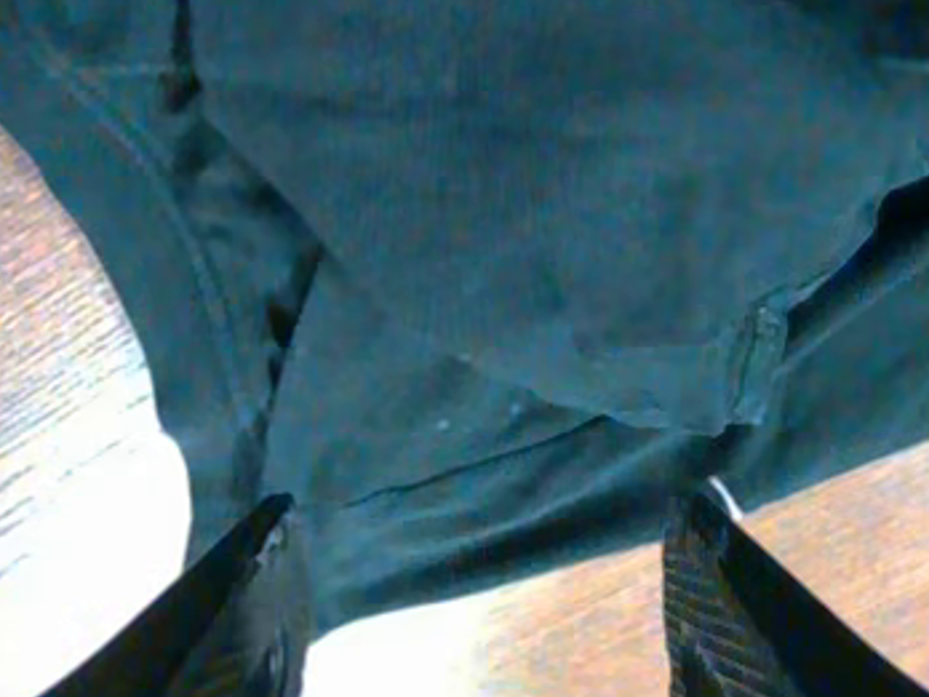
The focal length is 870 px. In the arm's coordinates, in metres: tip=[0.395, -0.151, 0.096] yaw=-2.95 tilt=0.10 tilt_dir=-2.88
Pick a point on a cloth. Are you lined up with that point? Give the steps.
Cloth: pixel (615, 174)
Spot straight below the gripper: (441, 180)
Gap right in the picture ≈ 0.038 m
Gap up in the picture ≈ 0.000 m
Picture right, in the arm's axes = (cos(yaw), sin(yaw)) = (cos(-2.95), sin(-2.95)) = (-0.982, -0.190)
Picture up, in the arm's axes = (-sin(yaw), cos(yaw)) = (0.190, -0.982)
Move = gap right × picture right + gap up × picture up = 0.038 × (-0.982, -0.190) + 0.000 × (0.190, -0.982) = (-0.037, -0.007) m
Target = tip + move = (0.395, -0.151) + (-0.037, -0.007) = (0.358, -0.158) m
Length of the move = √((-0.037)² + (-0.007)²) = 0.038 m
Lined up (within 0.02 m)? 0.038 ≥ 0.02, so no
